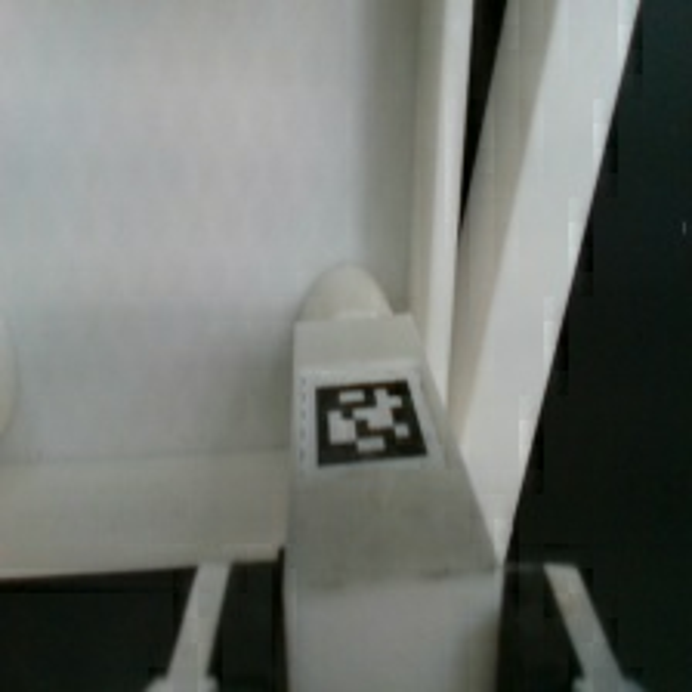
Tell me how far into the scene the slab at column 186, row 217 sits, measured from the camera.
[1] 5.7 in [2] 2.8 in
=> 1
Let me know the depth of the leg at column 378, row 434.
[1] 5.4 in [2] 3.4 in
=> 2
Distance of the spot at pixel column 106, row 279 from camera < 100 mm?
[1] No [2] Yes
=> 1
